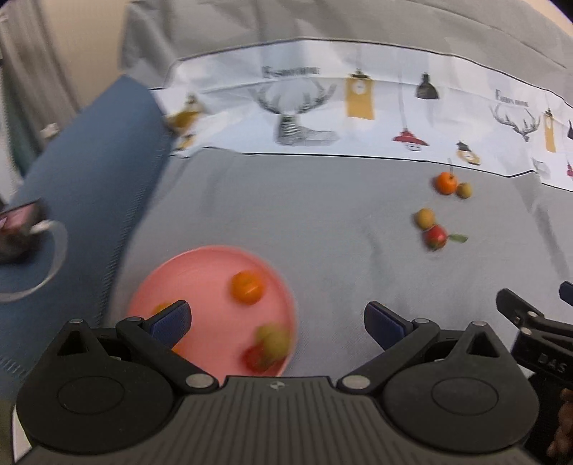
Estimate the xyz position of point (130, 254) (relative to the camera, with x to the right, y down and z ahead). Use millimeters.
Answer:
(-207, 21, 330)

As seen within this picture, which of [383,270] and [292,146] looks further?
[292,146]

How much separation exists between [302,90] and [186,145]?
0.897 feet

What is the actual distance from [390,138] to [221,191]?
1.146 feet

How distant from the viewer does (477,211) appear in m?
0.363

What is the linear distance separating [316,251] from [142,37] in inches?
23.04

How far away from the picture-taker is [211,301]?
30.5 centimetres

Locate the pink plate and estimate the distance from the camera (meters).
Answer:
(200, 272), 0.325 meters

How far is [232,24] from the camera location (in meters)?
0.419

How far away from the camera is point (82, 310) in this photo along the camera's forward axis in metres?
0.241

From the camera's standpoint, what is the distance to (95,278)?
0.898 feet

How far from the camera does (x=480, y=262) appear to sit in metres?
0.310

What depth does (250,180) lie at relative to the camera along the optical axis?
1.431ft

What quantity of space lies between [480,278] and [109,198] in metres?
0.534

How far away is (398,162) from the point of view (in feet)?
1.445

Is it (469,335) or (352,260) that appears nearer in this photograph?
(469,335)

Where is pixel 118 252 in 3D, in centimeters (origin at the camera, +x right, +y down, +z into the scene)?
(-22.7, 1.9, 32.6)

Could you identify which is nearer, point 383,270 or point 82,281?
point 82,281
